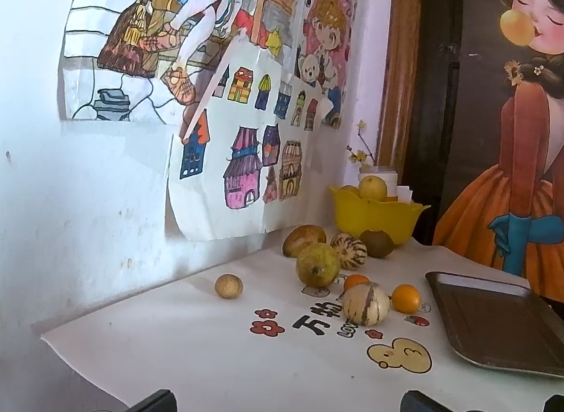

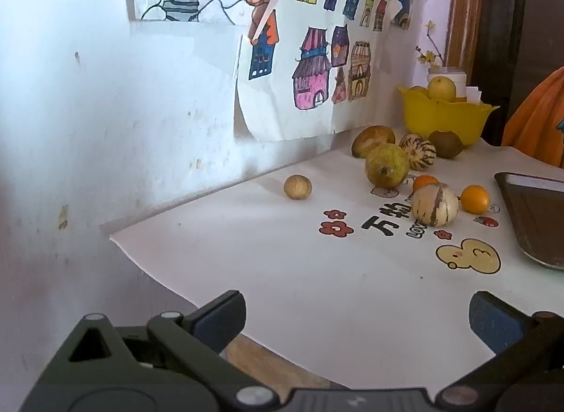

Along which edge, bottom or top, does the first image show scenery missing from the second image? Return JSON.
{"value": "top"}
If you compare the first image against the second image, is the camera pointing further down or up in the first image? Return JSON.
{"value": "up"}
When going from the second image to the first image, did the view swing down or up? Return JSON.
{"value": "up"}
